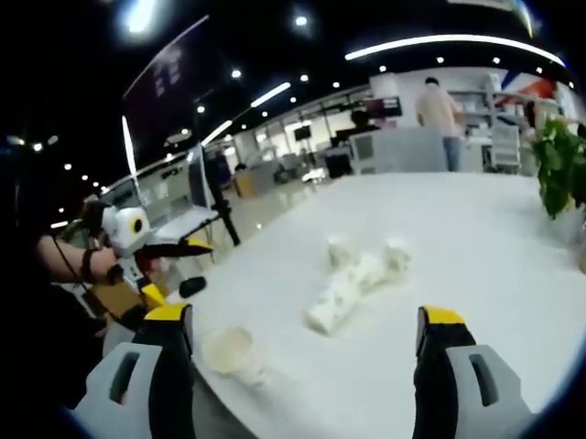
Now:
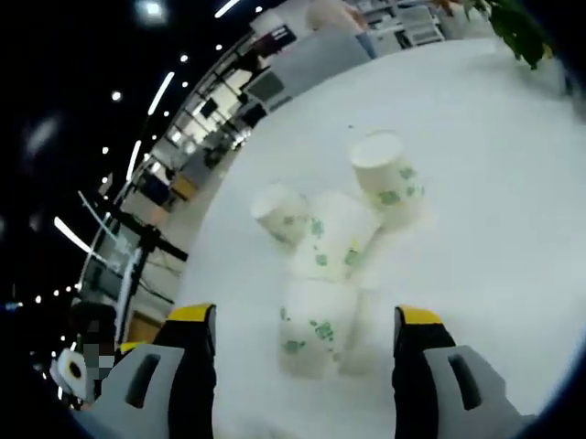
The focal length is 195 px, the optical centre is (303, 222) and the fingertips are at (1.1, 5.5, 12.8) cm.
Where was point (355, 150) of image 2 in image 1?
[391, 238]
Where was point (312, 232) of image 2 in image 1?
[353, 265]
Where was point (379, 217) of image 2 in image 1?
[385, 273]
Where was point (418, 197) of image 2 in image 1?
[408, 273]
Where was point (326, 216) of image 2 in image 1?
[363, 261]
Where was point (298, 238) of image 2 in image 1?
[344, 265]
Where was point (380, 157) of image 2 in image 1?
[398, 245]
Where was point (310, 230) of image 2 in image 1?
[352, 263]
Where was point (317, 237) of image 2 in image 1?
[354, 267]
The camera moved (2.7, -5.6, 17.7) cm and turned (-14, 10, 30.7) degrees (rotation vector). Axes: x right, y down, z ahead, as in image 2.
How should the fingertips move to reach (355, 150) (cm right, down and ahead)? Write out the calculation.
Same point in image 1: (391, 238)
Lens distortion: too large to triangulate
Estimated depth ≈ 16.0 cm
Right of the camera ≈ 4.7 cm
Down from the camera ≈ -6.4 cm
Offset = (right, down, depth) - fingertips = (4.7, -6.4, 16.0) - (1.1, 5.5, 12.8) = (3.6, -11.9, 3.2) cm
Between the fingers? no
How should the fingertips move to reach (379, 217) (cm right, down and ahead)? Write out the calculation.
Same point in image 1: (385, 273)
Lens distortion: too large to triangulate
Estimated depth ≈ 16.6 cm
Right of the camera ≈ 6.9 cm
Down from the camera ≈ -0.5 cm
Offset = (right, down, depth) - fingertips = (6.9, -0.5, 16.6) - (1.1, 5.5, 12.8) = (5.8, -6.0, 3.8) cm
Between the fingers? no
